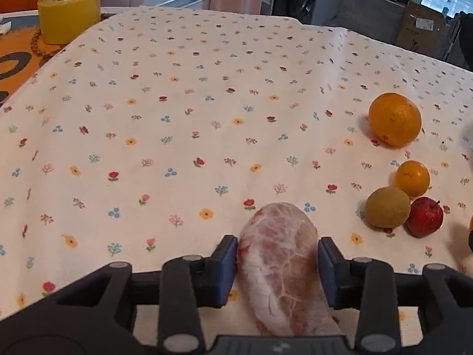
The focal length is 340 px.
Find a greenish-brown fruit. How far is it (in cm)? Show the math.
Location: (387, 209)
Opposite edges: (387, 186), (387, 228)
Apparent size = 228 − 186 = 42 px
Real size ≈ 2.5 cm
Distance from the camera = focal length × real size ÷ apparent size = 340 × 2.5 ÷ 42 = 20.2 cm
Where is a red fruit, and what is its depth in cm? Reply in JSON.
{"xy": [424, 219], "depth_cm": 19.2}
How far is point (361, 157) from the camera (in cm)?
24.8
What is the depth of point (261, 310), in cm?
12.6
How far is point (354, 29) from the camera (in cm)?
263.2
